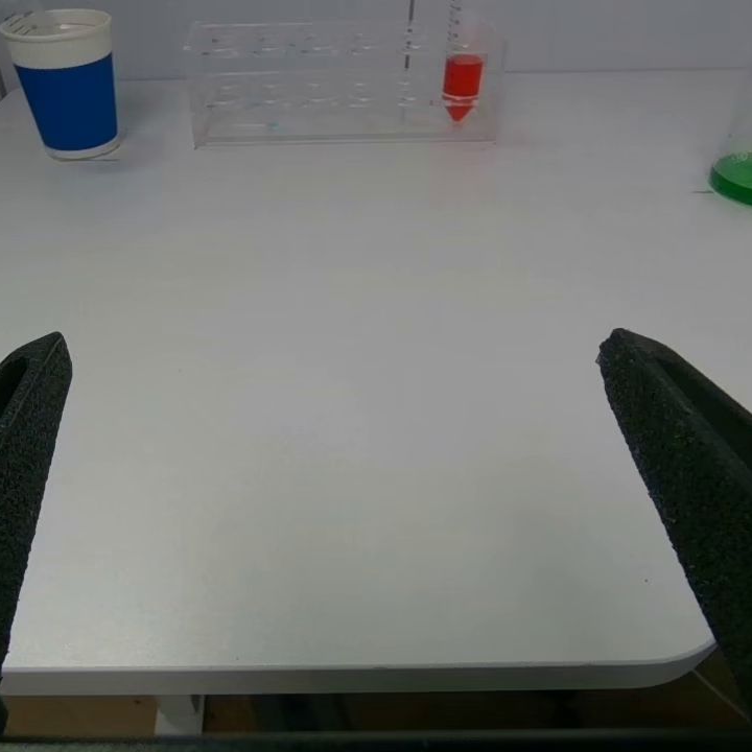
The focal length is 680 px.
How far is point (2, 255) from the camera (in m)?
0.417
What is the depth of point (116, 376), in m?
0.327
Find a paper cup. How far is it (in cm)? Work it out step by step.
Position in the image: (61, 48)
Opposite edges: (23, 87), (113, 81)
Size in pixels = sqrt((113 - 23)^2 + (87 - 81)^2) = 90 px
True size ≈ 6.4 cm
Depth = focal length * true size / size in pixels = 680 * 6.4 / 90 = 48.4 cm
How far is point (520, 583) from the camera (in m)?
0.236
